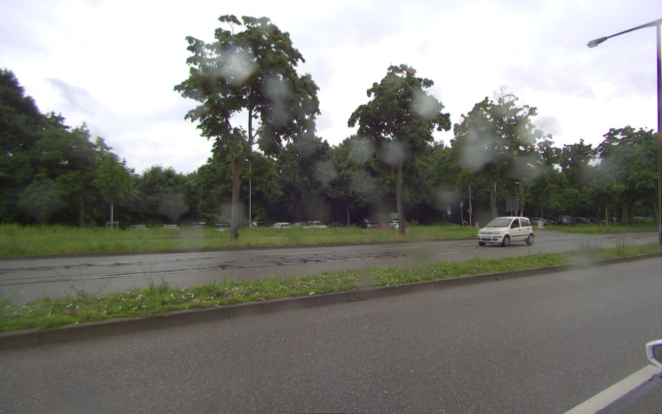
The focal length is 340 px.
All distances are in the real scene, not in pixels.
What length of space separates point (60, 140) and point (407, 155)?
2843cm

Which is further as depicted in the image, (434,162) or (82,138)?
(434,162)

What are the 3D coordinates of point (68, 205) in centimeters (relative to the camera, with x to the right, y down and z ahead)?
(-2517, -42, 3228)

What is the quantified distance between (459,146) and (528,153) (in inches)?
212

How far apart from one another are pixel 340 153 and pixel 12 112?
40.0 m

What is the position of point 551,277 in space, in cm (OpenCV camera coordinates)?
(506, 152, 788)

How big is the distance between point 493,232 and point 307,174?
105 feet

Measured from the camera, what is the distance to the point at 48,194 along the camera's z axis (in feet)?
96.0

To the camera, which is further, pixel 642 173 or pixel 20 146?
pixel 642 173

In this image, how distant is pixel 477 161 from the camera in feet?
92.8

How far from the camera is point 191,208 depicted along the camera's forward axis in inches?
1545

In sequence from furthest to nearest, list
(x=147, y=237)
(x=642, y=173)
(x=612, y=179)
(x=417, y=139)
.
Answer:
(x=612, y=179), (x=642, y=173), (x=417, y=139), (x=147, y=237)

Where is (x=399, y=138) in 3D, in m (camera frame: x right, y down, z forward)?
(4.69, -4.91, 24.27)

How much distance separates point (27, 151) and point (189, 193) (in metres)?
14.2

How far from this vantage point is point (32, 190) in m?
27.7

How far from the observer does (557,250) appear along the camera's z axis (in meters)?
11.2

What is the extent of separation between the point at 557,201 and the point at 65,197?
6136 cm

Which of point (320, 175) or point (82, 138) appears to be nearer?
point (82, 138)

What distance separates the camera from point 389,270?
716 centimetres

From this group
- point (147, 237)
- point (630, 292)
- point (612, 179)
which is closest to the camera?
point (630, 292)

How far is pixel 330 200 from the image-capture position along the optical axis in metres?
52.8

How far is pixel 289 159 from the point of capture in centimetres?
4854

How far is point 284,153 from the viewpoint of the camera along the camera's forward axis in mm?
46665
